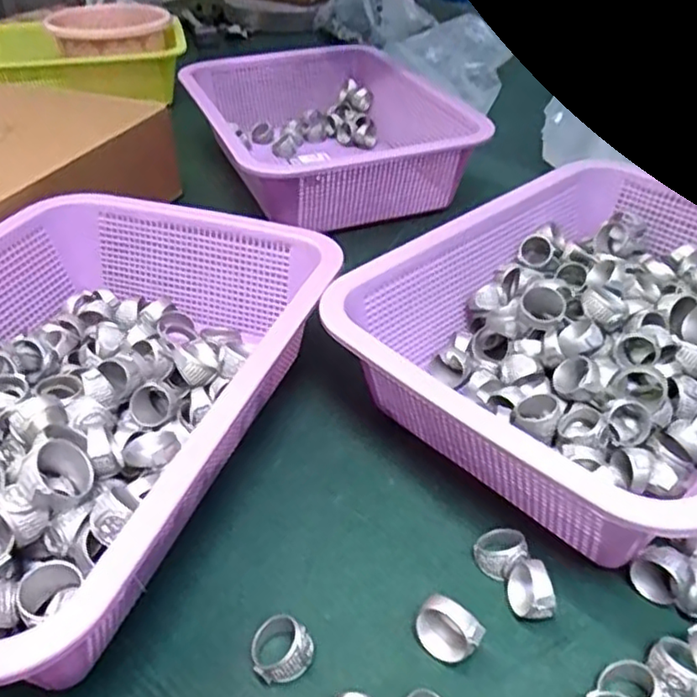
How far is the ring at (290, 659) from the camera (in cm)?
28.8
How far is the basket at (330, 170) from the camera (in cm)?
66.8
